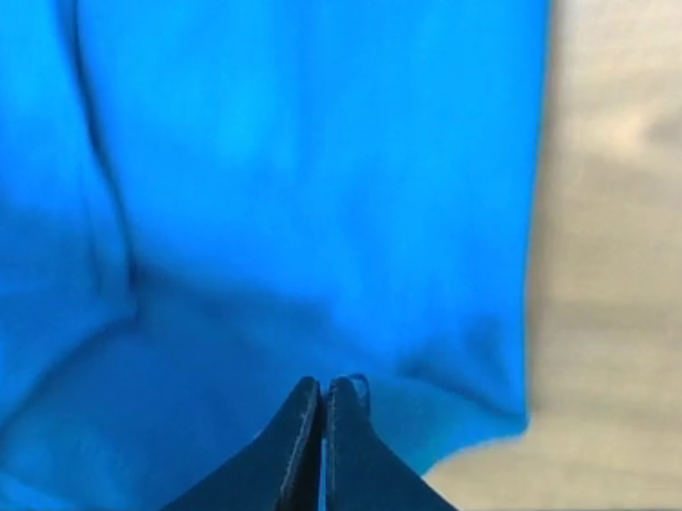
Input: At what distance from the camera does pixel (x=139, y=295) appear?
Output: The camera is separated from pixel (x=139, y=295) by 8.6 inches.
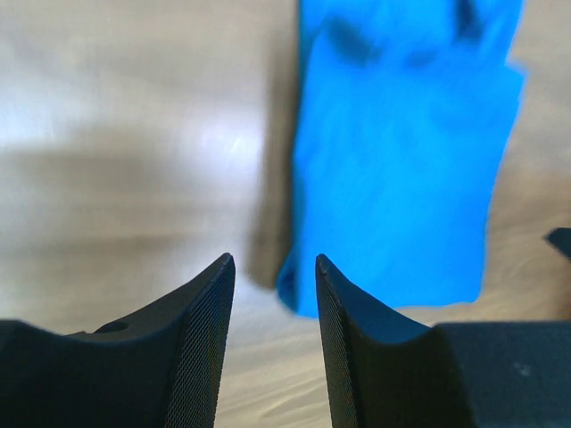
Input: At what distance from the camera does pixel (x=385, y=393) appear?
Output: The camera is separated from pixel (x=385, y=393) by 2.0 inches.
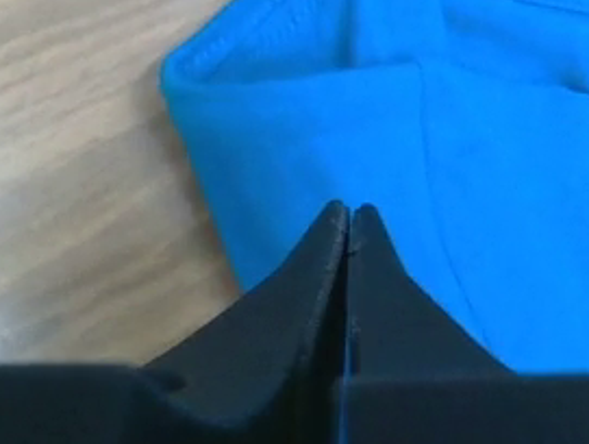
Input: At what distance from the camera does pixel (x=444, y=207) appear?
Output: The camera is separated from pixel (x=444, y=207) by 7.9 inches.
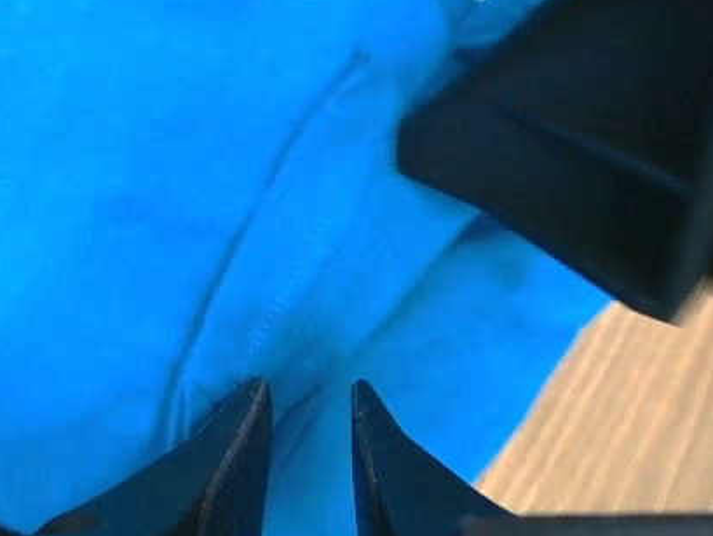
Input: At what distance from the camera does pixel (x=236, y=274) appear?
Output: The camera is separated from pixel (x=236, y=274) by 5.9 inches.
